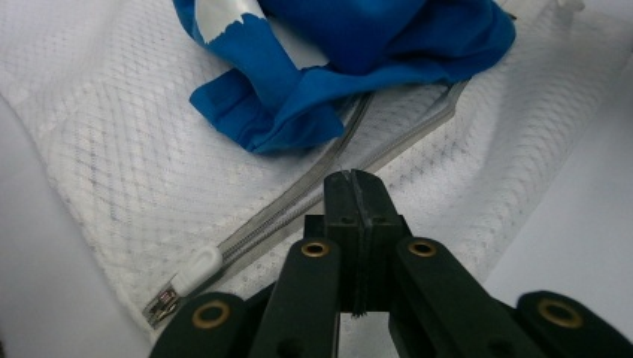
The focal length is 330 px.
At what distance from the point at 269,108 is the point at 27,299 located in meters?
0.12

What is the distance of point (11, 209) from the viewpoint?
0.15m

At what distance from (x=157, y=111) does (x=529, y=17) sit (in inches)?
9.12

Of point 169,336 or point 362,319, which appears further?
point 362,319

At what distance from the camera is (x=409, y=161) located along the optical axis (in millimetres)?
149

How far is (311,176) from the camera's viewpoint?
0.15 metres

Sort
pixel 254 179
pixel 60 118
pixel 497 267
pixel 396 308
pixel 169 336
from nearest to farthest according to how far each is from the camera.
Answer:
1. pixel 169 336
2. pixel 396 308
3. pixel 497 267
4. pixel 254 179
5. pixel 60 118

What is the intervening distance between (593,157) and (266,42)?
161 mm

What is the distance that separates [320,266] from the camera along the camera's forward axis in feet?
0.22

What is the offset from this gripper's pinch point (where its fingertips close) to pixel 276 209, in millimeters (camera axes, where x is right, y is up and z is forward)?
(-27, -6, 27)

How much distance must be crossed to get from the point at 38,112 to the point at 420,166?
20.8 cm

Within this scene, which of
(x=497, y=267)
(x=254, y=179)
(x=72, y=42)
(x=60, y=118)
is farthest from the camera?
(x=72, y=42)

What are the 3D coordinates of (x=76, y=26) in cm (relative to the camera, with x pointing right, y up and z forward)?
(-16.9, 10.8, 22.6)

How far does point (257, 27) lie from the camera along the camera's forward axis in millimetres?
134

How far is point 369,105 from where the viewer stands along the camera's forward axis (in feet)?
0.55

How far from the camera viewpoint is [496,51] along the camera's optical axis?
176mm

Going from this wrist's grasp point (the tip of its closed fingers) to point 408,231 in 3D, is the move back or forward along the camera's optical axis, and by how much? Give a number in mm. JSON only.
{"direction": "back", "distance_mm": 32}

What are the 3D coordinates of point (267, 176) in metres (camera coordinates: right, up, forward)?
(-0.023, 0.001, 0.152)

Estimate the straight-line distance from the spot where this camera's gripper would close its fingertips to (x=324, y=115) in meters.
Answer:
0.05

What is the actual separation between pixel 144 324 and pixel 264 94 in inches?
4.01

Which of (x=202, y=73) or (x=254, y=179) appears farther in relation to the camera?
(x=202, y=73)

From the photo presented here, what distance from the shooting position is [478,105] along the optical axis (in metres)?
0.17

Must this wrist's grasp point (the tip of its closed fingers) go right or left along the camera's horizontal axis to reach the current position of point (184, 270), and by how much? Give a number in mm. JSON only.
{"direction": "left", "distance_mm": 57}

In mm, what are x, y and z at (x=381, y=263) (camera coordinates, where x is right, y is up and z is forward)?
(16, -20, 79)

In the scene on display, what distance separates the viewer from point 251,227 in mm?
136

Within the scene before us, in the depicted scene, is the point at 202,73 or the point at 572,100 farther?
the point at 202,73

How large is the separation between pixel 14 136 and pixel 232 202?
0.436 feet
